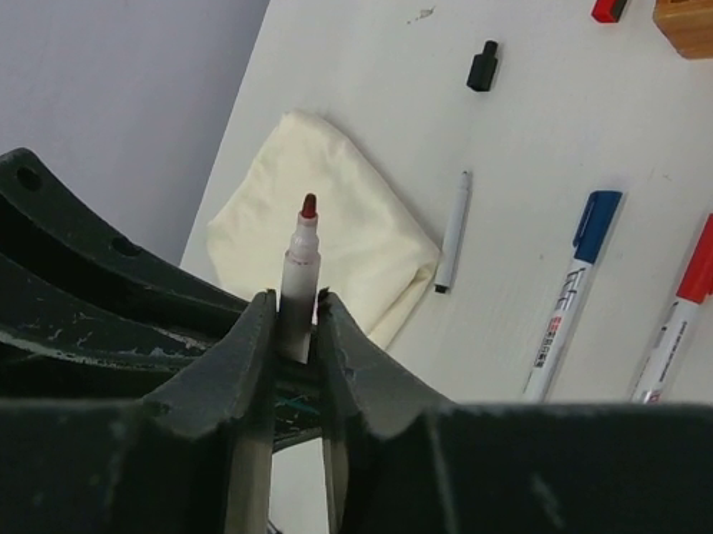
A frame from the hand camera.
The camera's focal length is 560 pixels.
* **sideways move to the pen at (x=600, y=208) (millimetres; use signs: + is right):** +161
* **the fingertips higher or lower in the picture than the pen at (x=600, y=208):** lower
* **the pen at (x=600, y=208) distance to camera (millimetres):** 297
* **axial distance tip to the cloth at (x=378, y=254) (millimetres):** 163
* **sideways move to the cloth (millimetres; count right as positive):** +57
